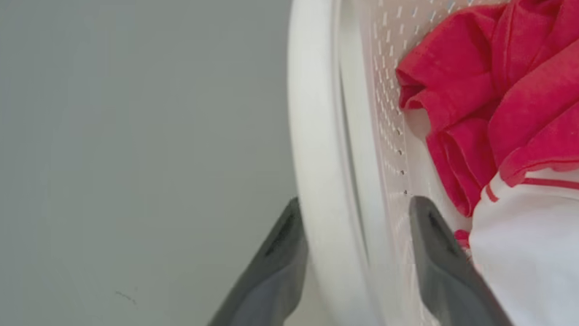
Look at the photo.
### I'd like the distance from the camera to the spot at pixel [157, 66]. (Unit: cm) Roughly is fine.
25

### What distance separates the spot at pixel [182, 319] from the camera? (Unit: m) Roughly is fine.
0.24

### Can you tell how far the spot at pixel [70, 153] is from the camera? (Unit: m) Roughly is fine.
0.26

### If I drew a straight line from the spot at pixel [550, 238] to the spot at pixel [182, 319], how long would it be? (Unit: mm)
220

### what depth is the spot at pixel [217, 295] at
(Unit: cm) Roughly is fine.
23

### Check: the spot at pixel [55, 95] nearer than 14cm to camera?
no

